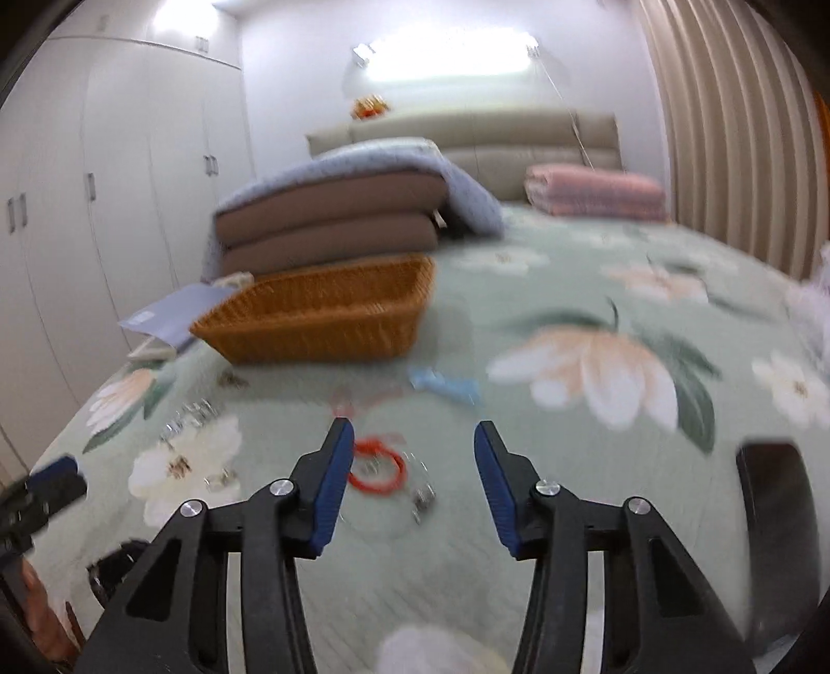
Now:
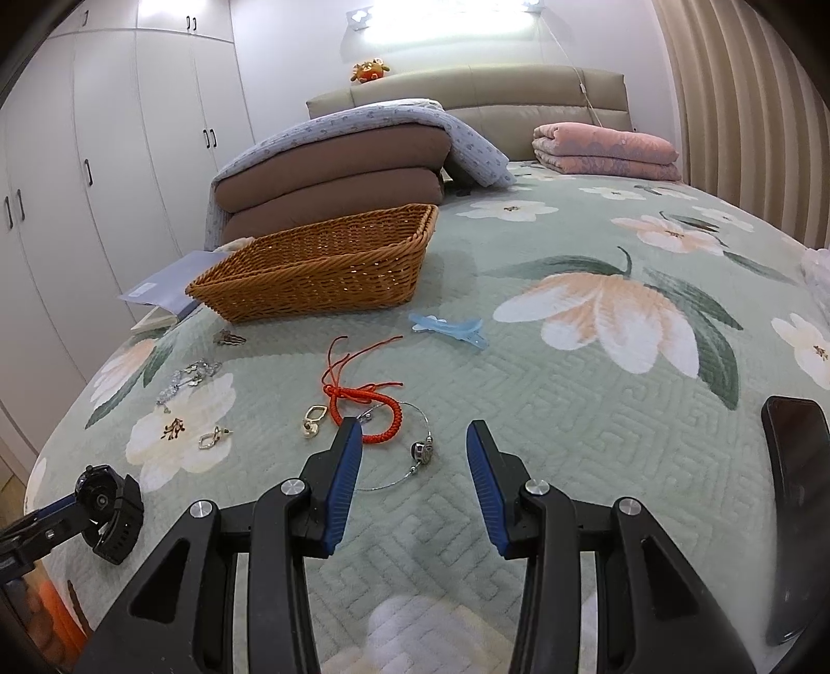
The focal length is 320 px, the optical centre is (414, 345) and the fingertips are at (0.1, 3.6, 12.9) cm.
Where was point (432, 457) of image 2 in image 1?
[432, 504]
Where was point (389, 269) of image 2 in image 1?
[389, 323]
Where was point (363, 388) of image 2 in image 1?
[367, 440]
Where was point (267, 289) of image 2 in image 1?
[270, 334]
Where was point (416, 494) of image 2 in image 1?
[419, 539]
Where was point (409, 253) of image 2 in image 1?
[408, 309]
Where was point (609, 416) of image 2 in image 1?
[593, 469]
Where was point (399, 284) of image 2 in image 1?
[398, 338]
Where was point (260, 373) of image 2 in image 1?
[265, 418]
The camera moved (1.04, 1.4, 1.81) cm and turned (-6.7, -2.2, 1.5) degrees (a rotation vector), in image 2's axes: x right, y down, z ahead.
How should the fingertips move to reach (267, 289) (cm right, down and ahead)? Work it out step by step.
In image 1: (270, 334)
Lens distortion: too large to triangulate
Estimated depth ≈ 28.5 cm
Right of the camera ≈ -14.3 cm
Down from the camera ≈ -5.5 cm
From the fingertips = (right, down, depth) - fingertips = (-14.3, -5.5, 28.5) - (0.1, 3.6, 12.9) = (-14.4, -9.1, 15.6) cm
Between the fingers? no
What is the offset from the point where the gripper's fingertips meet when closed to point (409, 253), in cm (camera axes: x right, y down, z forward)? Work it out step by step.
In image 1: (408, 309)
Lens distortion: too large to triangulate
Estimated depth ≈ 24.6 cm
Right of the camera ≈ -0.4 cm
Down from the camera ≈ -7.3 cm
From the fingertips = (right, down, depth) - fingertips = (-0.4, -7.3, 24.6) - (0.1, 3.6, 12.9) = (-0.5, -10.9, 11.7) cm
Between the fingers? no
